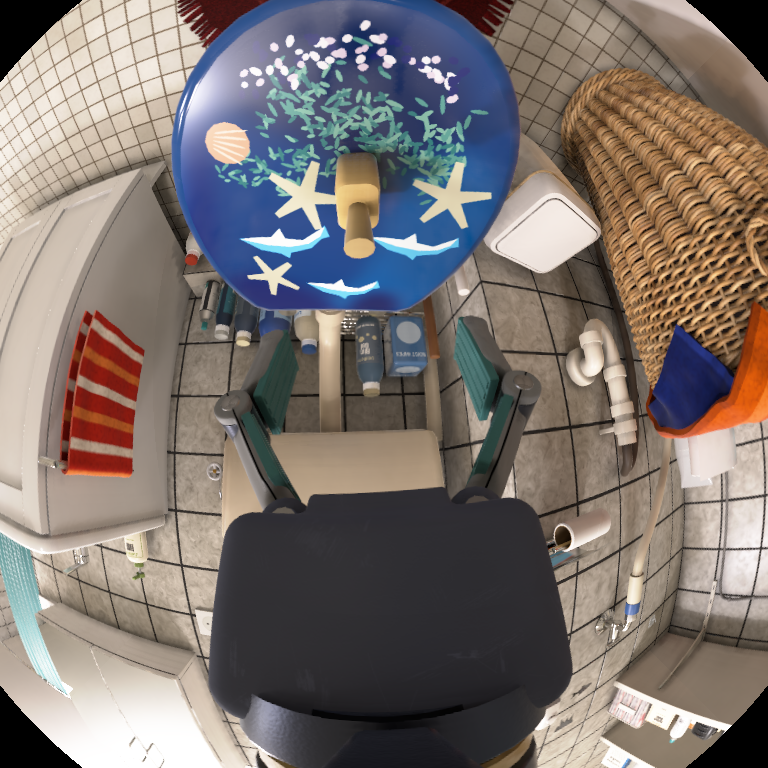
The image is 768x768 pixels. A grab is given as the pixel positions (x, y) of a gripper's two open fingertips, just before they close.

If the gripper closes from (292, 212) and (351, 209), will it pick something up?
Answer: No

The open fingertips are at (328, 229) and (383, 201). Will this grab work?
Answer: Yes

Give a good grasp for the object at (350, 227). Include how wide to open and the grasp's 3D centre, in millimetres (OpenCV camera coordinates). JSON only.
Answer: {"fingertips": [[331, 220], [387, 217]], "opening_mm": 42, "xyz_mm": [-18, -124, 196]}

